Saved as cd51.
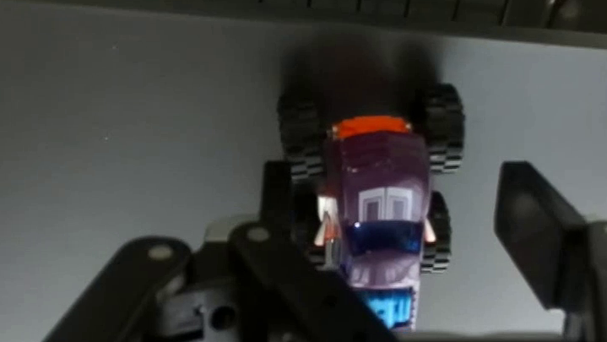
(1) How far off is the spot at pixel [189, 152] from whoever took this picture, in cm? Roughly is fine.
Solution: The camera is 21 cm from the spot at pixel [189, 152].
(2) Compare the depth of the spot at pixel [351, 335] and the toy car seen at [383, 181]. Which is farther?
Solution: The toy car seen at [383, 181] lies farther out.
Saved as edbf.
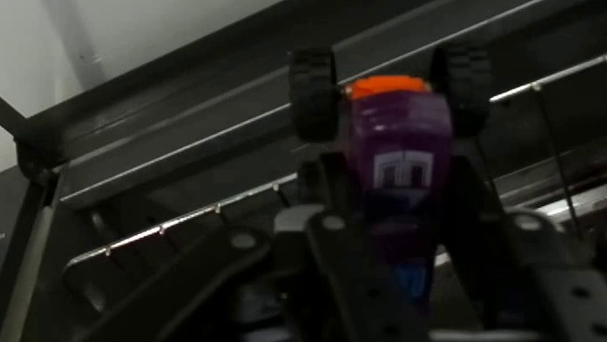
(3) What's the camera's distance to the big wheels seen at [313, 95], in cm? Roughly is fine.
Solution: Around 16 cm.
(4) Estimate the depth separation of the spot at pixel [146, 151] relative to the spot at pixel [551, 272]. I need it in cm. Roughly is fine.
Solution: It's 17 cm deeper.
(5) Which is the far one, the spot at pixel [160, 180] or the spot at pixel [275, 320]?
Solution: It's the spot at pixel [160, 180].
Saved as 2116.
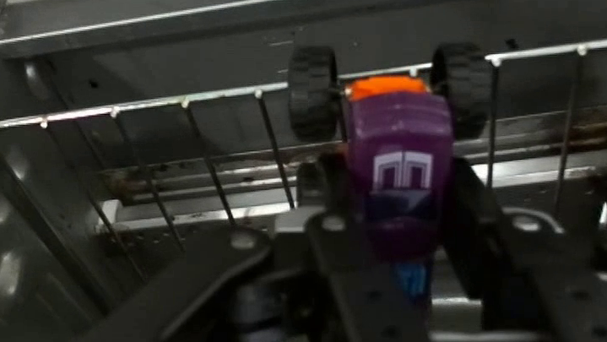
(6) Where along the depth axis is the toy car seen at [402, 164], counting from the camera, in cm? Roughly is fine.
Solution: The camera is 14 cm from the toy car seen at [402, 164].
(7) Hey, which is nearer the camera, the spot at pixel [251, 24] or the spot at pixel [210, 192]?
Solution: The spot at pixel [251, 24], by the look of it.
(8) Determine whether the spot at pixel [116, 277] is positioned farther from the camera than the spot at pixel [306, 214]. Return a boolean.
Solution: true
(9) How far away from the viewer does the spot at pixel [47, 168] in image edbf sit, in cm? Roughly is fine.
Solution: The depth is 29 cm.
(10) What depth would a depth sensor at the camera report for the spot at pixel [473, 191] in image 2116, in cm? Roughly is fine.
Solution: The depth is 15 cm.
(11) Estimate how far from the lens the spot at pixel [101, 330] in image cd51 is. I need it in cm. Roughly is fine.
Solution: 10 cm, roughly.
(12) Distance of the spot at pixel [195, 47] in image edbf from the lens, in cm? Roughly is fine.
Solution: 26 cm.
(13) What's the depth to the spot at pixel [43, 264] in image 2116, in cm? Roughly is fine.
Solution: It's 25 cm away.
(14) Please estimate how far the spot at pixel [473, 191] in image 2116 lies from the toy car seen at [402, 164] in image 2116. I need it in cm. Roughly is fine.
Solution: Looks like 2 cm.
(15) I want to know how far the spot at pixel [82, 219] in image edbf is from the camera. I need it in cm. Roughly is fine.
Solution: About 29 cm from the camera.
